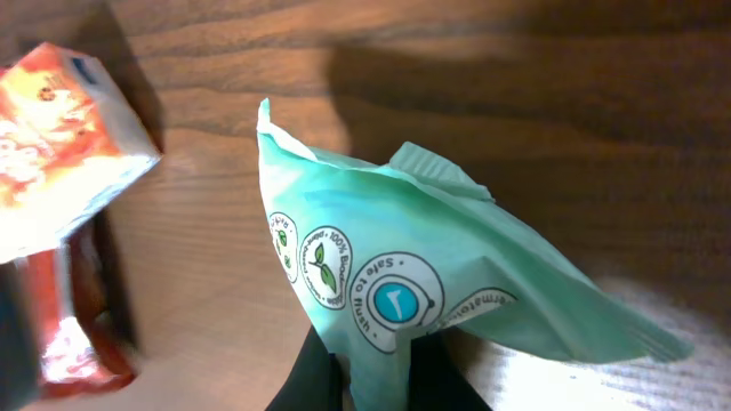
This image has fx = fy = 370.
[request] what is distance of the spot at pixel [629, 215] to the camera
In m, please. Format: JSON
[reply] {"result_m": 0.077}
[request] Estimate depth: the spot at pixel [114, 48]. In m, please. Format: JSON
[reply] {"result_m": 0.153}
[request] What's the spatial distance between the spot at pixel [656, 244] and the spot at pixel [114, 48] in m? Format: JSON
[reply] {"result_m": 0.195}
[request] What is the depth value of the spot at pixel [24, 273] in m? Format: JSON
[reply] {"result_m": 0.168}
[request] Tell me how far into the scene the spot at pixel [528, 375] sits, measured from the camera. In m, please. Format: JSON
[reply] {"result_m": 0.096}
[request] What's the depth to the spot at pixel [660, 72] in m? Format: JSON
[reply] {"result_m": 0.069}
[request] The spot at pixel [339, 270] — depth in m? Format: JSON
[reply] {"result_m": 0.066}
